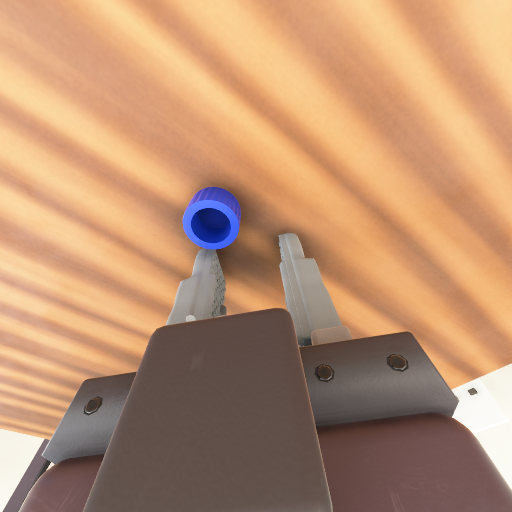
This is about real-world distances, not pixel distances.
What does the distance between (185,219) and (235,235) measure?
2.6cm

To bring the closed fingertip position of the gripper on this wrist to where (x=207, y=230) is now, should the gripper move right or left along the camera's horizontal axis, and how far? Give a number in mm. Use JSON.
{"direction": "left", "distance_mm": 24}

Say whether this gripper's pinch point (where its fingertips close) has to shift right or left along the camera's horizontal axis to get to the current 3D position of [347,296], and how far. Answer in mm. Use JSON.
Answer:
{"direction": "right", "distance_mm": 68}

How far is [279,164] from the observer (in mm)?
129

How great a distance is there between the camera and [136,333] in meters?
0.205

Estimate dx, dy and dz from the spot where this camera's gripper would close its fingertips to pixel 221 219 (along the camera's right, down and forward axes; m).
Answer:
(-0.016, -0.023, -0.014)

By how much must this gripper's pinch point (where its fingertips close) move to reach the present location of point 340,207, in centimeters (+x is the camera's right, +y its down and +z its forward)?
(5.0, -2.9, -1.6)

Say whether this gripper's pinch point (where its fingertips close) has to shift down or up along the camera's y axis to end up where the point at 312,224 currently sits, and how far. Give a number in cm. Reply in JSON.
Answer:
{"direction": "up", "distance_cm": 2.1}

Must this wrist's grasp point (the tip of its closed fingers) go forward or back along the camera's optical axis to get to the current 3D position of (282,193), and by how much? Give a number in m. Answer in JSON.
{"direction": "back", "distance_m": 0.020}

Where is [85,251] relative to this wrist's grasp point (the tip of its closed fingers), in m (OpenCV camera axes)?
(-0.102, -0.005, 0.002)

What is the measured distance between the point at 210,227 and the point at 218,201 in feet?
0.093

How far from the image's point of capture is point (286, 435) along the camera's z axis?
35 millimetres

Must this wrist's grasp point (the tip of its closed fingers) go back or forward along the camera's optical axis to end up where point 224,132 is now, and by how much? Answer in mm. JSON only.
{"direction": "back", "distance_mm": 37}

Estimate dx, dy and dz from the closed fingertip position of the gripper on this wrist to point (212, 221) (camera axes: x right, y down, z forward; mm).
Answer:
(-21, -22, -13)

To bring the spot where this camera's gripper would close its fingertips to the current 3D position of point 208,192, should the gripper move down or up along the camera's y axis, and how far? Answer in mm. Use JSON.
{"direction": "up", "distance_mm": 34}

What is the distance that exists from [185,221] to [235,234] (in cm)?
2.5

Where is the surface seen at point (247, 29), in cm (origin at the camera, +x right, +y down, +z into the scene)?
(-0.3, -8.7, 10.0)

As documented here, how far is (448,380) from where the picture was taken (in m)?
0.245

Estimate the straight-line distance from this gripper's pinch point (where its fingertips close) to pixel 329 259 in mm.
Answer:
50

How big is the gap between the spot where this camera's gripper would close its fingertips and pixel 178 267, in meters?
0.048
